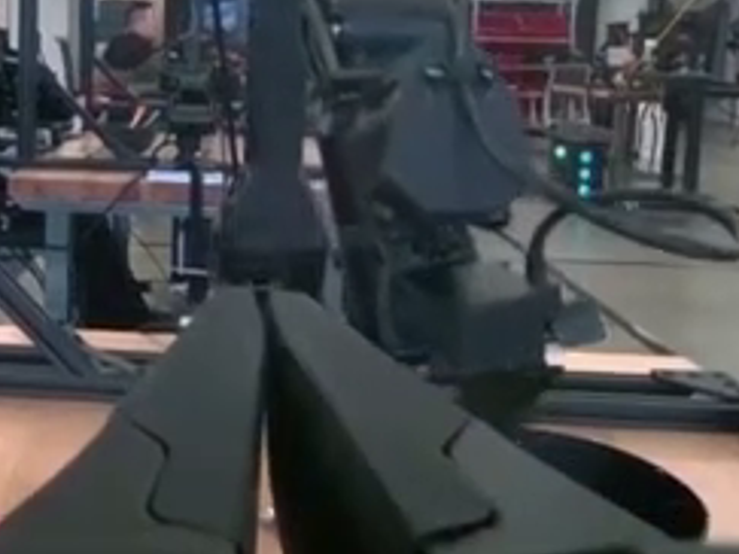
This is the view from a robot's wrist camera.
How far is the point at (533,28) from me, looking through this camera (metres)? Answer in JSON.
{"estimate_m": 4.853}
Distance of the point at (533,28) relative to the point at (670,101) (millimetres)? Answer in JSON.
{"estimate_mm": 759}
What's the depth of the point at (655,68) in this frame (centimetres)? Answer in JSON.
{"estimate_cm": 501.9}
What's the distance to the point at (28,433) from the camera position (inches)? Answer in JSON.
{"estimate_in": 26.7}
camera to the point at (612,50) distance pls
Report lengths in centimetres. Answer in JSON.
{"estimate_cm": 503.4}
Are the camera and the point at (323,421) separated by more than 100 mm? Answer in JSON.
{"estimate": false}
